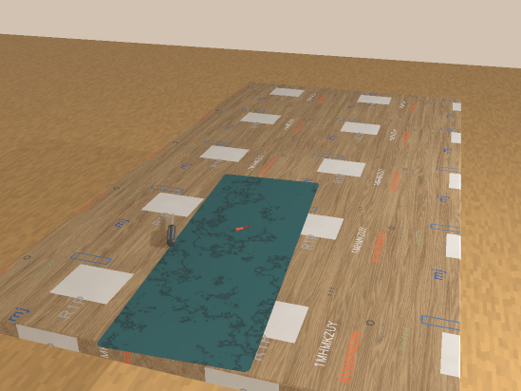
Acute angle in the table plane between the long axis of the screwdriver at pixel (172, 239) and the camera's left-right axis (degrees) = 83
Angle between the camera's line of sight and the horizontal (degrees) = 26
